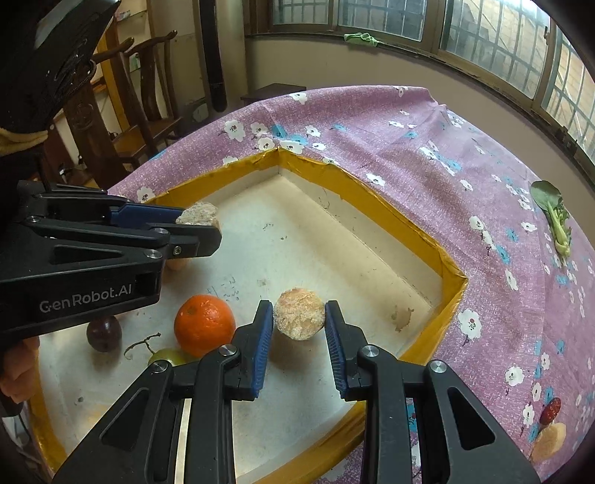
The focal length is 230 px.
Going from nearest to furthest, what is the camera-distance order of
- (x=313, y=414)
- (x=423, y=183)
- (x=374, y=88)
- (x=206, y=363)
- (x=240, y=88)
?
1. (x=206, y=363)
2. (x=313, y=414)
3. (x=423, y=183)
4. (x=374, y=88)
5. (x=240, y=88)

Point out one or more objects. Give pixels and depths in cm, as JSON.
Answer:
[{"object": "paler orange-tan puck", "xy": [298, 315], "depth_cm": 11.6}]

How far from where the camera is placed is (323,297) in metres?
0.144

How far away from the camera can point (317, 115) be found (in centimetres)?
26.8

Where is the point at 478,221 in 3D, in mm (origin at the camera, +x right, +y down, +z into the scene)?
(179, -26, 169)

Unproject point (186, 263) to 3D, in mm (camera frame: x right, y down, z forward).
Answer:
(-80, 11, 155)

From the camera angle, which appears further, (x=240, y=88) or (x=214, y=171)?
(x=240, y=88)

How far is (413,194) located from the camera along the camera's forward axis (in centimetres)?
20.3

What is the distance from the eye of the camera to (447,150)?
268 millimetres

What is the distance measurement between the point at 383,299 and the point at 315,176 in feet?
0.346

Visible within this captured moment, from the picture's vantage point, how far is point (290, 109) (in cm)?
24.4

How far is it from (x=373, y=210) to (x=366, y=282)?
49mm

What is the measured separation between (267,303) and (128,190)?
0.182 meters

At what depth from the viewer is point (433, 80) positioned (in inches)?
28.74

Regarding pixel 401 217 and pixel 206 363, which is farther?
pixel 401 217

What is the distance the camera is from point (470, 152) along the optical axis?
27.7 cm

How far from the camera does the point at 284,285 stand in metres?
0.149

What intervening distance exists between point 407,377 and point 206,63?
186.2 cm
